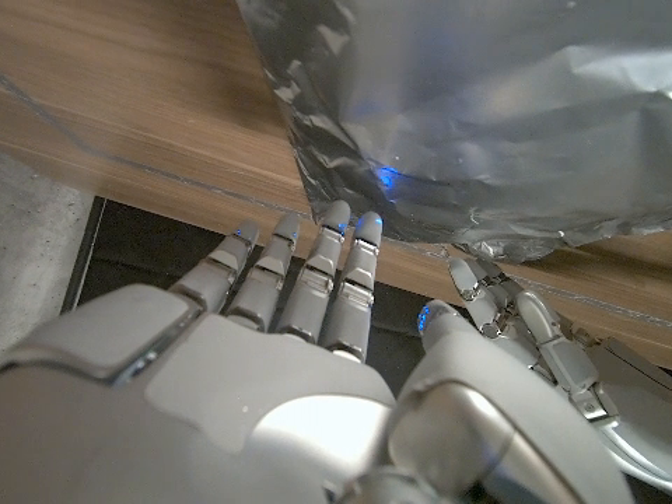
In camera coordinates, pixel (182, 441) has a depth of 4.9 centimeters.
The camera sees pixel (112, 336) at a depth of 5.9 centimeters.
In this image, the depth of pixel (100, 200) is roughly 61.0 centimeters.
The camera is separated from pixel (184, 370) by 5.8 centimeters.
